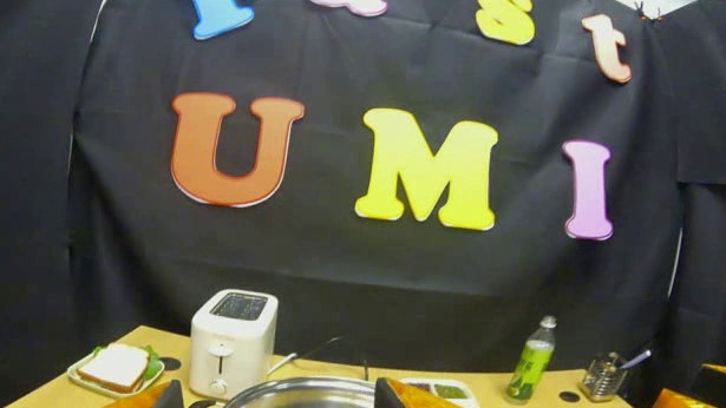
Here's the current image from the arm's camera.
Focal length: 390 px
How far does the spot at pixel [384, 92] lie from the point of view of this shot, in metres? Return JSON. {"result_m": 0.953}
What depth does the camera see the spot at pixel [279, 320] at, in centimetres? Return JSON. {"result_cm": 87.5}
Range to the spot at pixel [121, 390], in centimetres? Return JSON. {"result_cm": 41.9}
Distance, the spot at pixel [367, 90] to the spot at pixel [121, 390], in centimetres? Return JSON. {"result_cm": 92.7}
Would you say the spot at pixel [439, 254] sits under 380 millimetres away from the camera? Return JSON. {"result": false}
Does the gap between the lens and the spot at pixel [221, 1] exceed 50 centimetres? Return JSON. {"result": true}
